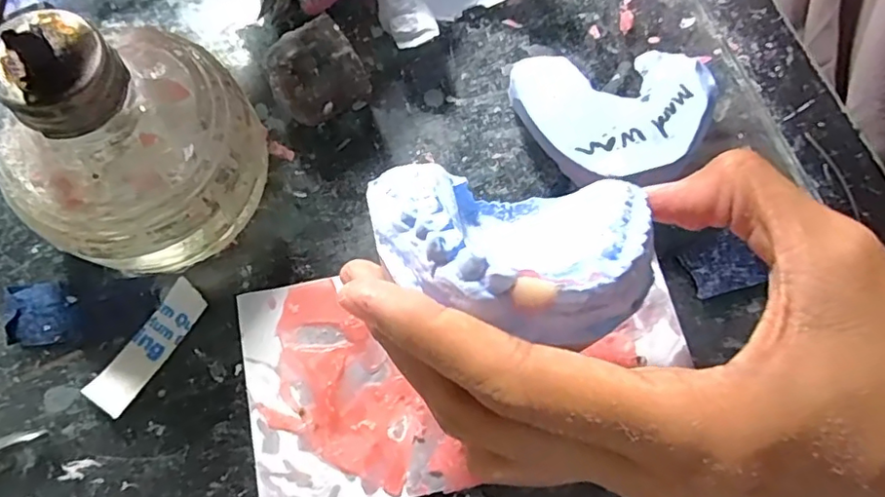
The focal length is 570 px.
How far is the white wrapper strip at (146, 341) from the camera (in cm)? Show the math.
Edge pixels: (197, 290), (97, 406)
Actual span ≈ 5.2 cm
Apparent span = √((197 − 97)² + (406 − 290)²) = 153 px
Distance from the camera = focal length × actual span / apparent span = 570 × 5.2 / 153 = 19.4 cm
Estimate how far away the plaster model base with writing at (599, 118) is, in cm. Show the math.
Edge pixels: (510, 103), (717, 93)
Actual span ≈ 7.5 cm
Apparent span = √((717 − 510)² + (103 − 93)²) = 207 px
Distance from the camera = focal length × actual span / apparent span = 570 × 7.5 / 207 = 20.7 cm
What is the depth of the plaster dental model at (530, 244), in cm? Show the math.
Edge pixels: (375, 246), (652, 269)
Actual span ≈ 7.0 cm
Apparent span = √((652 − 375)² + (269 − 246)²) = 278 px
Distance from the camera = focal length × actual span / apparent span = 570 × 7.0 / 278 = 14.4 cm
